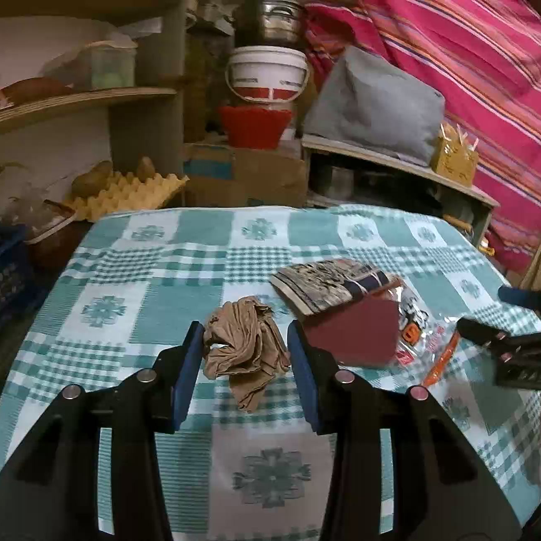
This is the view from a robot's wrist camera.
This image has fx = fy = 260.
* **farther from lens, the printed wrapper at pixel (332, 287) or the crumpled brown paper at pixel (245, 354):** The printed wrapper.
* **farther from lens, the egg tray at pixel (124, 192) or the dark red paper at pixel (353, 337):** The egg tray.
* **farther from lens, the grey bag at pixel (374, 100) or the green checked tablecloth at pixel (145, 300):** The grey bag.
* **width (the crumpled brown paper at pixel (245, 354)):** 45mm.
